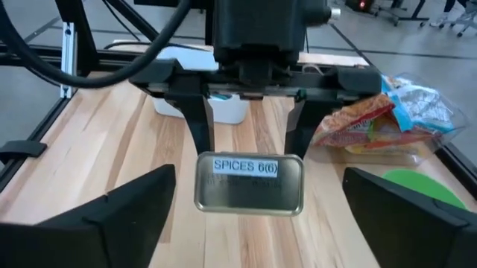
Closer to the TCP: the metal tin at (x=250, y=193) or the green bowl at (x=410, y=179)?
The metal tin
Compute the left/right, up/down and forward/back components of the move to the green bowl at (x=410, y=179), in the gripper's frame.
Right 0.253 m, down 0.137 m and forward 0.228 m
